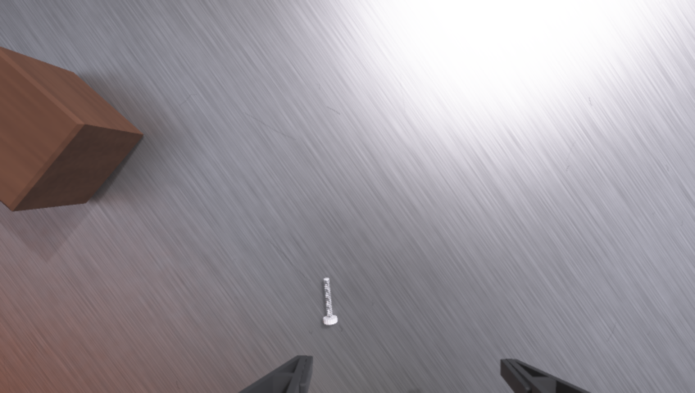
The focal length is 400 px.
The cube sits 6 in from the gripper's fingertips.
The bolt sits 3 in from the gripper's fingertips.
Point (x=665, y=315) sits 6 in from the gripper's fingertips.
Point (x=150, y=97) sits 7 in from the gripper's fingertips.
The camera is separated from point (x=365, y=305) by 8 in.
